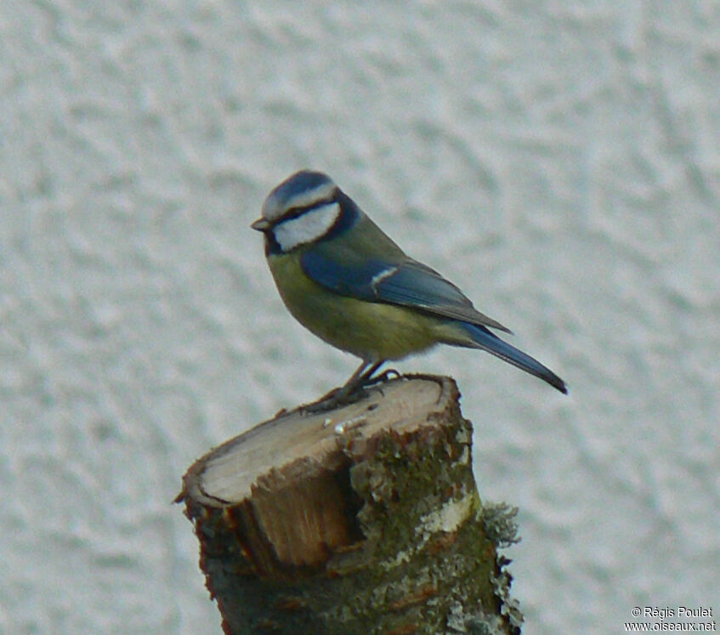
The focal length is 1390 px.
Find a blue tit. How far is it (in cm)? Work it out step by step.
Pixel: (365, 285)
Edges: (263, 213), (564, 392)
Size in the image = √((564 - 263)² + (392 - 213)²) = 350 px
Physical size ≈ 11.0 cm
Depth = focal length × physical size / size in the image = 1390 × 11.0 / 350 = 43.7 cm
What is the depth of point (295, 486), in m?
0.307
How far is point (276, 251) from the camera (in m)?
0.453
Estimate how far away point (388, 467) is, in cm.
31.0
